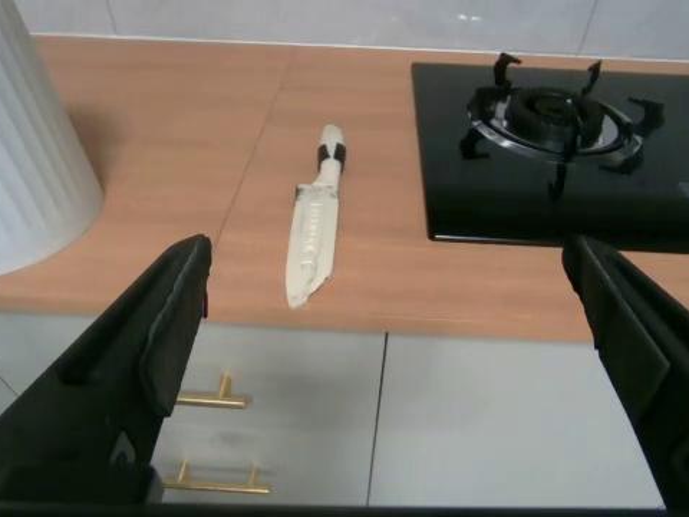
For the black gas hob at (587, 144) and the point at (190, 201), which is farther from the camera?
the black gas hob at (587, 144)

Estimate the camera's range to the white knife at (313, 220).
394mm

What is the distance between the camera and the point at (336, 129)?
479mm

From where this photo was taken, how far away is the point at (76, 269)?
381mm

